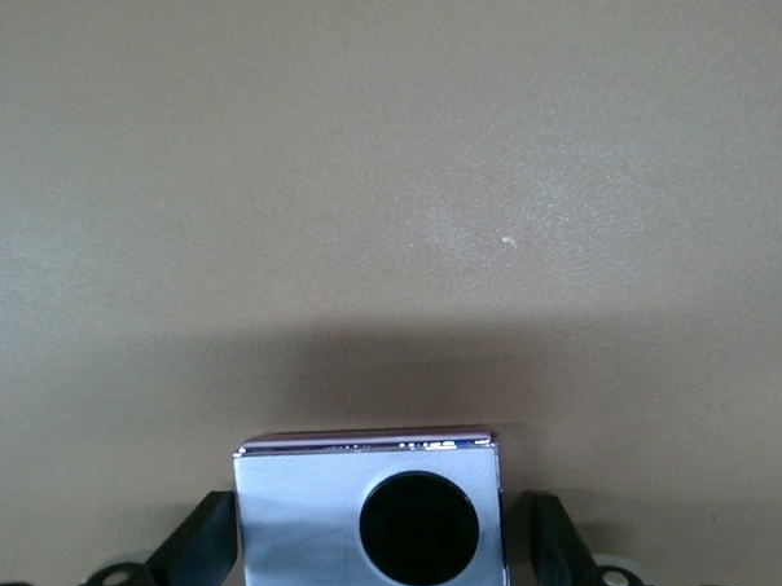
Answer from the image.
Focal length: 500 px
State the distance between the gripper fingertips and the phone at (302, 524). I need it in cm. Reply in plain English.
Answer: Measured at the fingertips, my distance to the phone at (302, 524) is 3.4 cm.
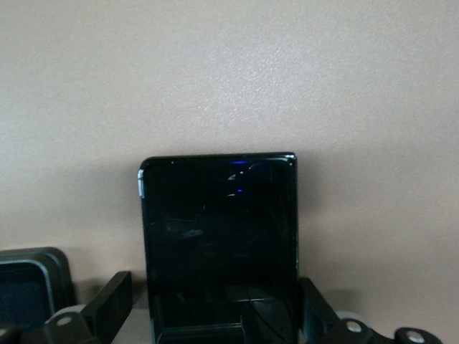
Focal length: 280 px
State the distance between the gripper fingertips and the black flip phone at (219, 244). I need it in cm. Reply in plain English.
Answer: Measured at the fingertips, my distance to the black flip phone at (219, 244) is 5.6 cm.
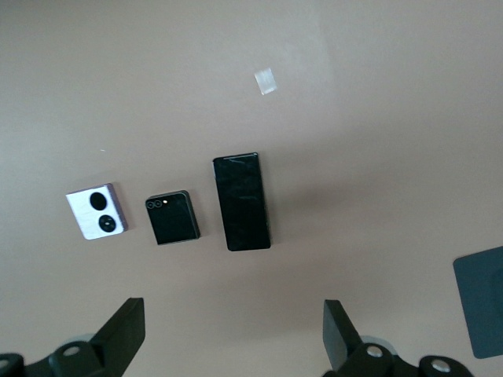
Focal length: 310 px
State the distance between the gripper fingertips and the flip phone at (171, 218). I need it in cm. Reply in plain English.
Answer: Measured at the fingertips, my distance to the flip phone at (171, 218) is 35.2 cm.
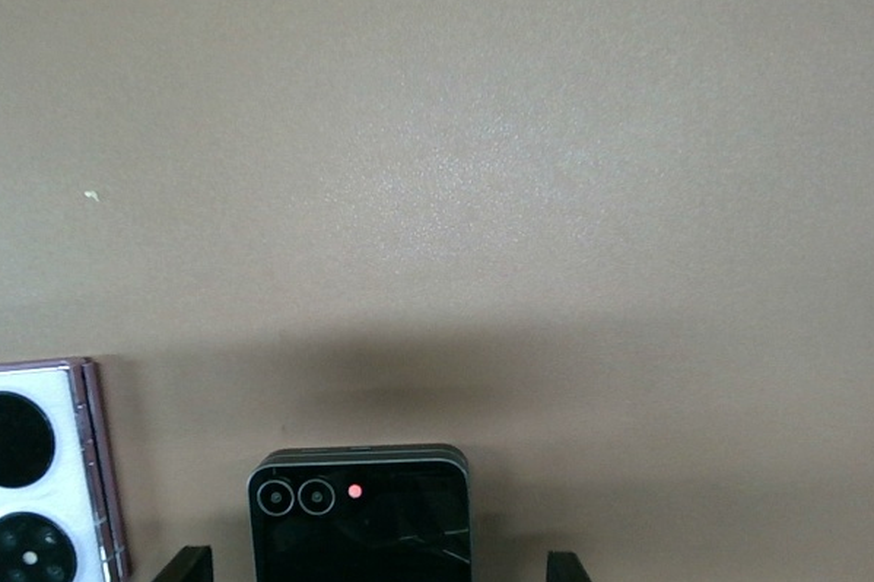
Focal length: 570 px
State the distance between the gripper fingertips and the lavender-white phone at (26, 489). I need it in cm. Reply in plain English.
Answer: Measured at the fingertips, my distance to the lavender-white phone at (26, 489) is 11.9 cm.
